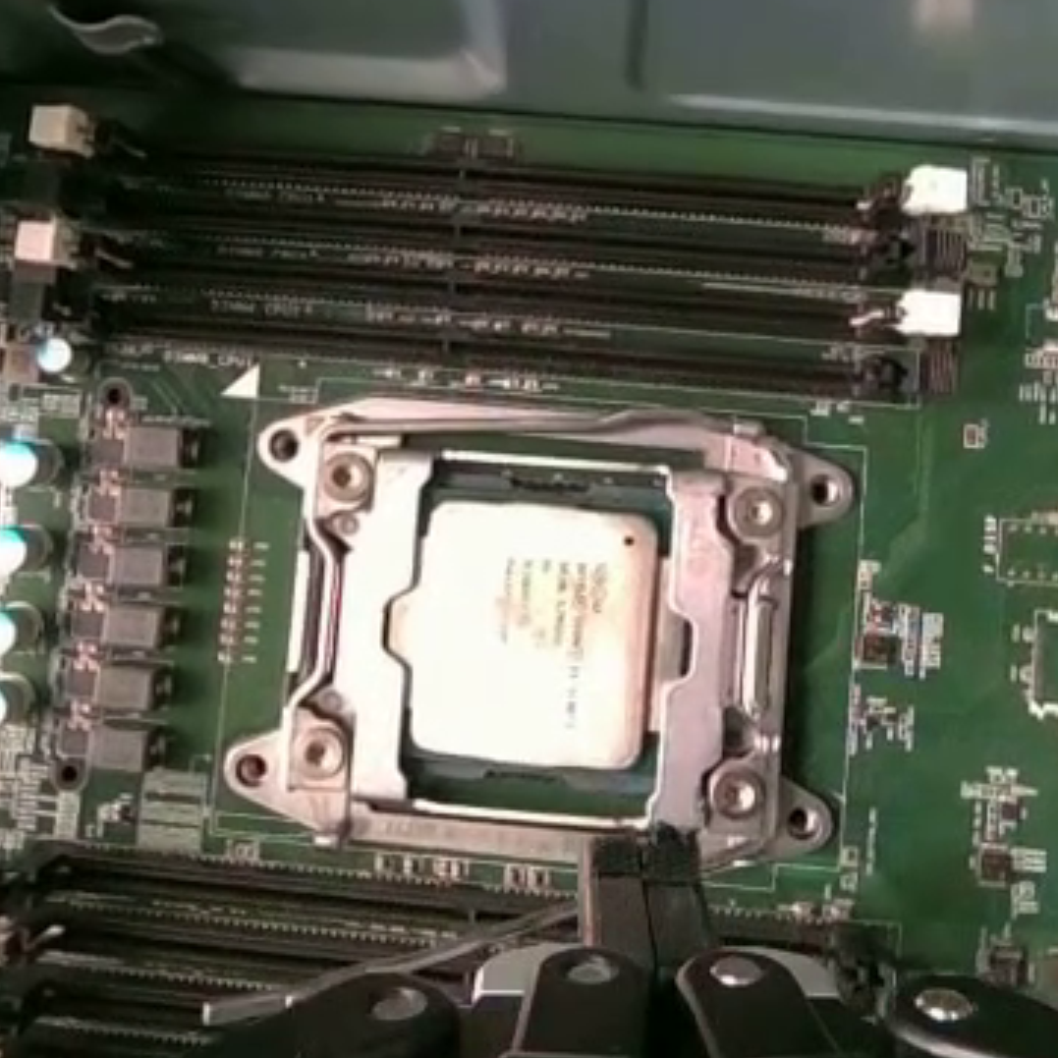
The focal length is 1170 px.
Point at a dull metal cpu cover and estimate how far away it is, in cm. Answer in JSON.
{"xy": [729, 593], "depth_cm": 19.3}
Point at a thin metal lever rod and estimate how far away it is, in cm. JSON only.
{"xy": [458, 950], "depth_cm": 18.3}
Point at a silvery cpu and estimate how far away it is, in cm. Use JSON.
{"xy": [520, 620], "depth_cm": 19.3}
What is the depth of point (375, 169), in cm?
20.8
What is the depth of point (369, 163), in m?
0.207
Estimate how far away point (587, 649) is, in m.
0.192
